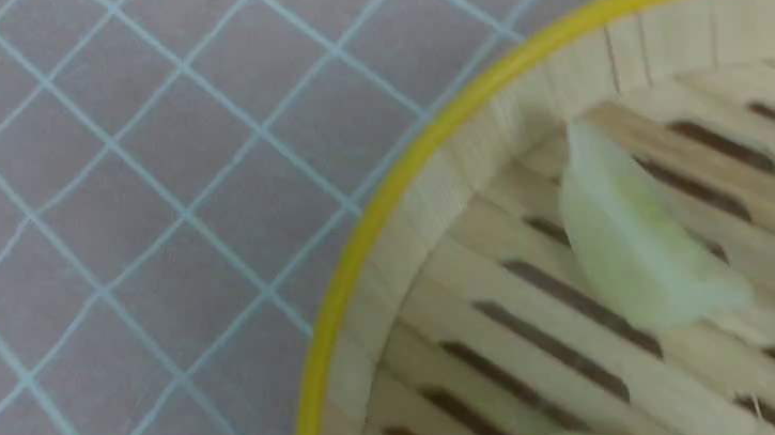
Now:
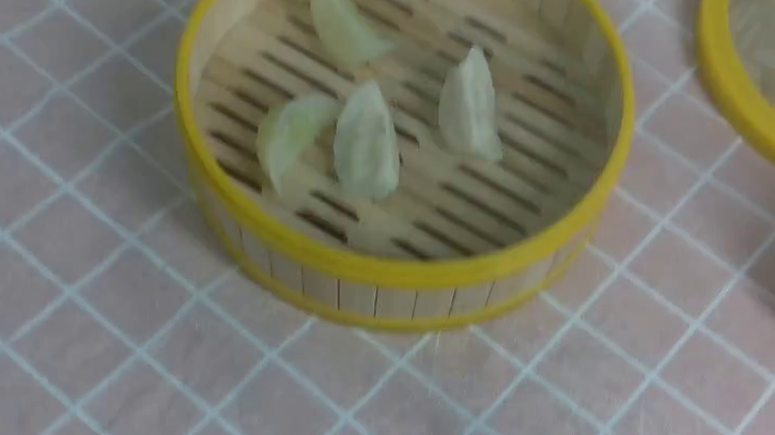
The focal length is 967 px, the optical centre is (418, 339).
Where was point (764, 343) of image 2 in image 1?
out of view
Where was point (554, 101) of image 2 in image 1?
out of view
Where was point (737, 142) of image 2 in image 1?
out of view
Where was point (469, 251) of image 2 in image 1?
out of view
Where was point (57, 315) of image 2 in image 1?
out of view
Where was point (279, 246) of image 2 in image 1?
out of view
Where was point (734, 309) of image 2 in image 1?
out of view
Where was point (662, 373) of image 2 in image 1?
out of view
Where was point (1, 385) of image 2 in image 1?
out of view
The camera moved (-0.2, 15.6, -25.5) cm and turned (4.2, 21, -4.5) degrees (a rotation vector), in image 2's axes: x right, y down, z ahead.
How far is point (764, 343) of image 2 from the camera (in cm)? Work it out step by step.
Same point in image 1: out of view, so can't triangulate
Depth by eye ≈ 51.1 cm
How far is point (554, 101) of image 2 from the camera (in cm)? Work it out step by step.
Same point in image 1: out of view, so can't triangulate
Depth by eye ≈ 53.0 cm
